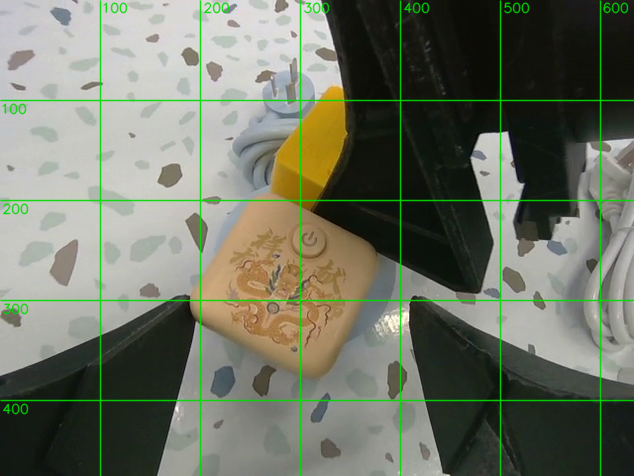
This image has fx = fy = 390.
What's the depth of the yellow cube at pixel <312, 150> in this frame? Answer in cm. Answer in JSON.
{"estimate_cm": 16.4}
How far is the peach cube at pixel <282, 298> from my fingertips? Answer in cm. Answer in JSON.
{"estimate_cm": 1.3}
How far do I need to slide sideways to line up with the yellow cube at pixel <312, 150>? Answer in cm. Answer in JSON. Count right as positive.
{"right_cm": 0.4}
